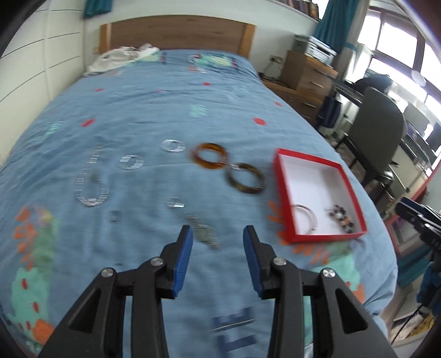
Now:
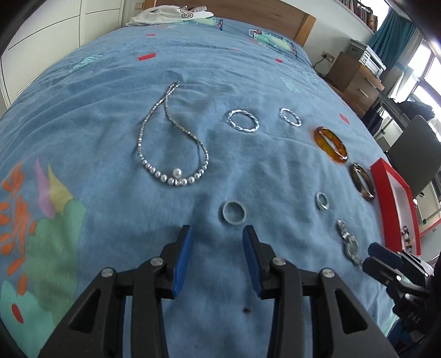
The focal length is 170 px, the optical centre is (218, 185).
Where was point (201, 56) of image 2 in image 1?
[125, 110]
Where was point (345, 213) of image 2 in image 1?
[200, 208]
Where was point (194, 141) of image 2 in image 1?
[98, 184]
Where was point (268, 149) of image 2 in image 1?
[139, 177]
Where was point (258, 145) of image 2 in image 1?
[135, 176]
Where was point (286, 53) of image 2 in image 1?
[227, 69]
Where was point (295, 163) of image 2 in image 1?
[157, 181]
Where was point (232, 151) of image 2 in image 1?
[118, 184]
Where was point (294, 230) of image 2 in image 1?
[145, 222]
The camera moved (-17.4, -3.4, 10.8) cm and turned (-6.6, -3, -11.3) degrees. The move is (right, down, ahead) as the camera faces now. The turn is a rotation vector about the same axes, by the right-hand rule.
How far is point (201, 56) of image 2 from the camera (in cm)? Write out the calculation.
Same point in image 1: (125, 110)
Lens distortion: too large to triangulate
Estimated depth ≈ 30.8 cm
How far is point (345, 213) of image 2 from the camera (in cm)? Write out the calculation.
Same point in image 1: (200, 208)
Lens distortion: too large to triangulate
Estimated depth ≈ 16.3 cm
